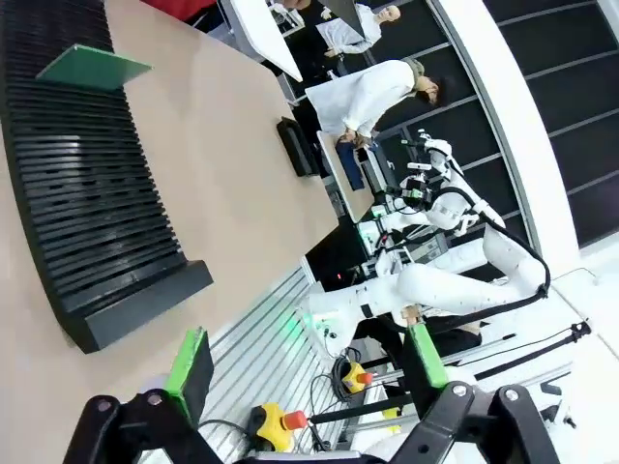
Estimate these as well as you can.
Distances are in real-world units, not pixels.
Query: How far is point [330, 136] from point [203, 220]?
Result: 1.932 m
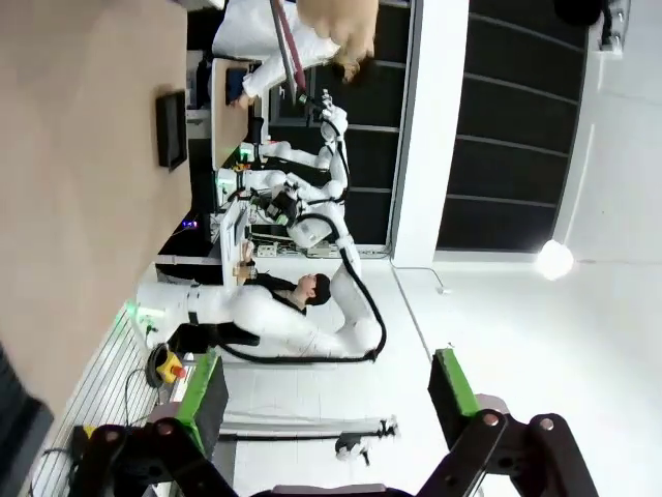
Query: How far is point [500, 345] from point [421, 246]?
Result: 2.003 m
